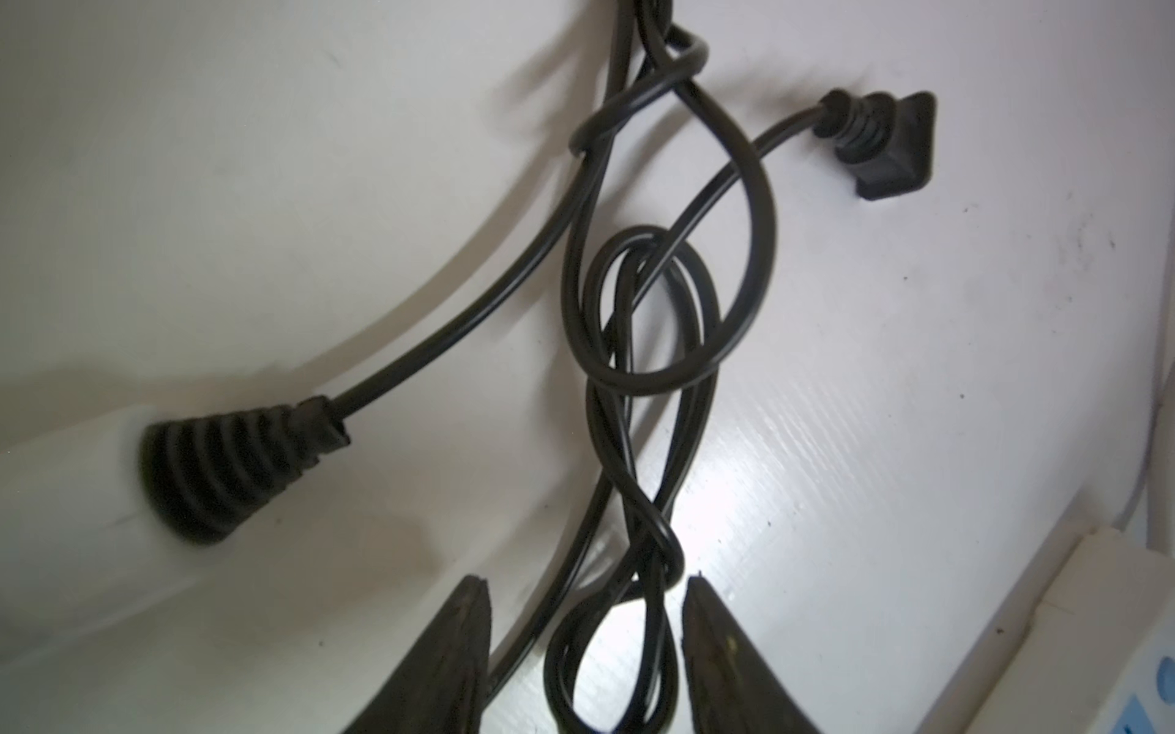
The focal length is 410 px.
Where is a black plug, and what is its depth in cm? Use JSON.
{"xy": [879, 128], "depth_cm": 12.0}
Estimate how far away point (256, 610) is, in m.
0.096
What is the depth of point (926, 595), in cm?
15.7
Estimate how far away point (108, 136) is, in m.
0.085
